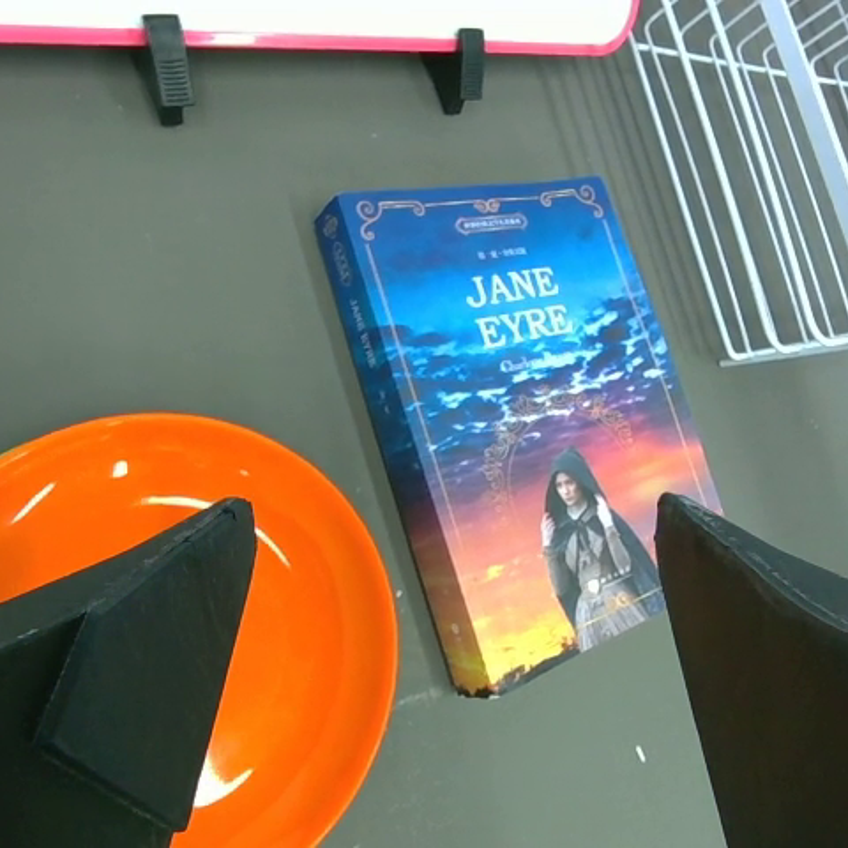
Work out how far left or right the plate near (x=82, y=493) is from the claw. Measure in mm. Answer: Left 118mm.
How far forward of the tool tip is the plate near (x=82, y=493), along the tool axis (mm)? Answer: 42mm.
